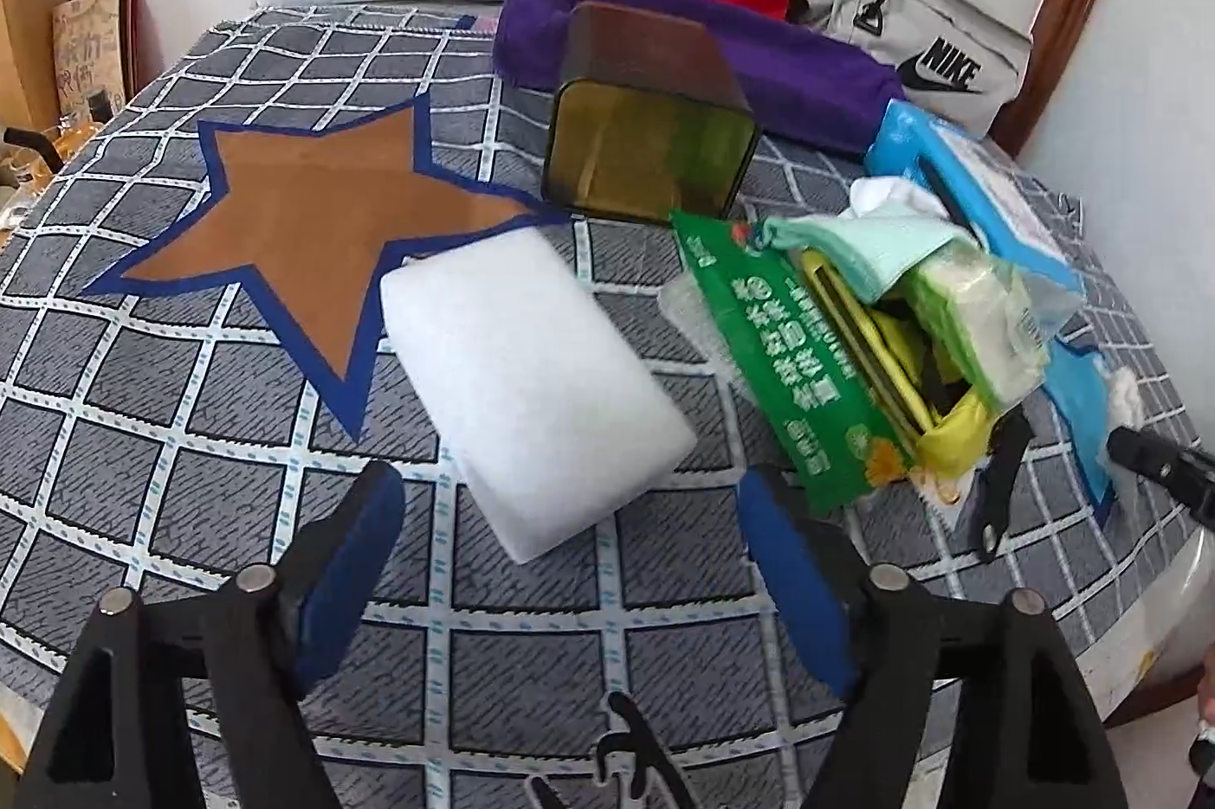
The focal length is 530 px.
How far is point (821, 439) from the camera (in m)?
0.15
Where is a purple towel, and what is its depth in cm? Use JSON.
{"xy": [789, 86], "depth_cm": 28.8}
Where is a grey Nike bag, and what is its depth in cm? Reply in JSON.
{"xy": [958, 59], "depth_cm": 41.8}
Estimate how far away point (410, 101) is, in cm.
25.8
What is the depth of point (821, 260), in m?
0.19
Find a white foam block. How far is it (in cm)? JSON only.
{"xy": [559, 426], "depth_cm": 12.1}
